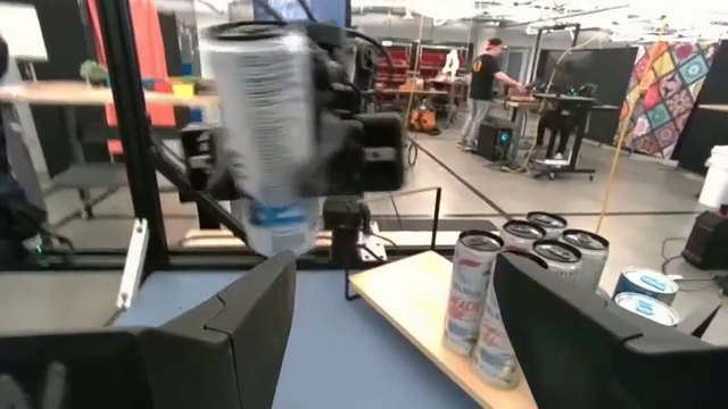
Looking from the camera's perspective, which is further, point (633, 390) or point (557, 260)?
point (557, 260)

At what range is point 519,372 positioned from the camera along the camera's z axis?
41.9 cm

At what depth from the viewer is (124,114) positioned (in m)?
0.575

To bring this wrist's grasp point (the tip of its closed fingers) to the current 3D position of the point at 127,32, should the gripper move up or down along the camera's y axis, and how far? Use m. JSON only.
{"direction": "up", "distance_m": 0.278}

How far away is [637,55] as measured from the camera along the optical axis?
14.343ft

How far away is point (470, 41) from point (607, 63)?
176.8 centimetres

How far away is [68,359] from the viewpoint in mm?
36

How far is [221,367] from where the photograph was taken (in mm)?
60

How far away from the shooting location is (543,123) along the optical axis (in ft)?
14.968

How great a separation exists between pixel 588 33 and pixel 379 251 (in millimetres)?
5369

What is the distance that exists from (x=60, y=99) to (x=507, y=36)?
5124 mm

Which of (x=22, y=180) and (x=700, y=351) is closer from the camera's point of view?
(x=700, y=351)

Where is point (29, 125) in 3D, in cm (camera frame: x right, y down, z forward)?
(-246.6, -58.8, 262.9)

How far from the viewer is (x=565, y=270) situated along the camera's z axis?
0.396m

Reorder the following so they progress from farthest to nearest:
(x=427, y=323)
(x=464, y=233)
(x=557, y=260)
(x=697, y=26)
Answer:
(x=697, y=26)
(x=427, y=323)
(x=464, y=233)
(x=557, y=260)

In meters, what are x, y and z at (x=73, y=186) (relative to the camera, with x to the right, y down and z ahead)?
(-2.034, -0.137, 2.491)

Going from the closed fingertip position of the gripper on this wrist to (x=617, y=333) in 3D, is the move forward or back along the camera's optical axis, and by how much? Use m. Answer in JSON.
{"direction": "back", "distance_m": 0.047}

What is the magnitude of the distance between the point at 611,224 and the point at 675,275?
826 millimetres

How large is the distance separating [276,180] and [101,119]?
3.322 metres

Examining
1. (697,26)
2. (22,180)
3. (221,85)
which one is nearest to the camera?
(221,85)

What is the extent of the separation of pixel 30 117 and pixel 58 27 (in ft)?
2.211

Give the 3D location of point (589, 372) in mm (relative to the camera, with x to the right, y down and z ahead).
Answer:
(41, 31, 68)

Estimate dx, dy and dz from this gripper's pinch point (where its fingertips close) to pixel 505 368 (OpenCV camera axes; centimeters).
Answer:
(14.1, 16.3, 30.2)

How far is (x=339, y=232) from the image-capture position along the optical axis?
0.729 metres

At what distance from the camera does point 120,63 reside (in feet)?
1.795

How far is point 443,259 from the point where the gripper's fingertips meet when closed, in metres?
0.615

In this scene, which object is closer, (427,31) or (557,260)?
(557,260)
